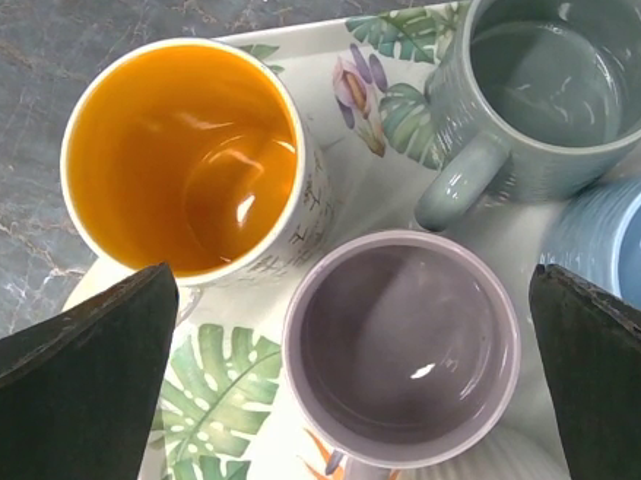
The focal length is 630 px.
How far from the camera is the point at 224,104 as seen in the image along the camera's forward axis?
0.926 feet

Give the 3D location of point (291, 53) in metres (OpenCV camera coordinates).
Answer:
(-0.016, -0.103, 0.343)

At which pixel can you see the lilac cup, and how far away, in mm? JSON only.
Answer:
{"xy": [402, 345], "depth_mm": 324}

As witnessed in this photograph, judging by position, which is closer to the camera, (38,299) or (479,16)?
(479,16)

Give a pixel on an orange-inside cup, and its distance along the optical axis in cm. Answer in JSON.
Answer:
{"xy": [180, 153], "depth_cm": 30.6}

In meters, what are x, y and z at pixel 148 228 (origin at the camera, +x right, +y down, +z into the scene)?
(-0.072, -0.005, 0.271)

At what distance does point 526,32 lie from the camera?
0.320m

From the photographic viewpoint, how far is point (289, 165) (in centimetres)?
33.3

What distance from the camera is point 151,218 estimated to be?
279 millimetres

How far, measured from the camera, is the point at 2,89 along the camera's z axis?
0.362m

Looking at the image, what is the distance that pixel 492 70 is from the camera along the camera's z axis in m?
0.325

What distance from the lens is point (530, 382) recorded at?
31.7 centimetres

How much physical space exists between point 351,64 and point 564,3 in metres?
0.115

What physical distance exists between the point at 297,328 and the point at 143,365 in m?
0.129

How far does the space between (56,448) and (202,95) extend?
0.196 m

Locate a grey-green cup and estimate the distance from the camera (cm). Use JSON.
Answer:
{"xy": [558, 59], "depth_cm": 32.3}

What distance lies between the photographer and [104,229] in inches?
9.05

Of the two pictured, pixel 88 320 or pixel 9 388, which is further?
pixel 88 320

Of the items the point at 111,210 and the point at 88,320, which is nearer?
the point at 88,320

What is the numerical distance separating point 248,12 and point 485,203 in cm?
16.9
